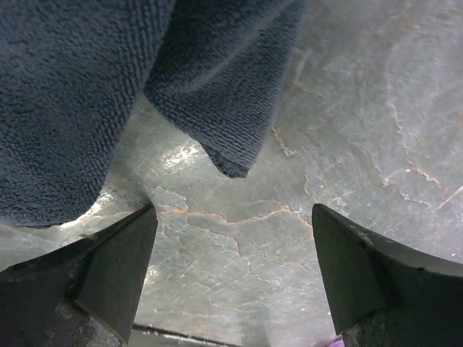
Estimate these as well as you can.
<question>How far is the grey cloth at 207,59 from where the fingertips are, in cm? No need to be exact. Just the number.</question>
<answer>8</answer>
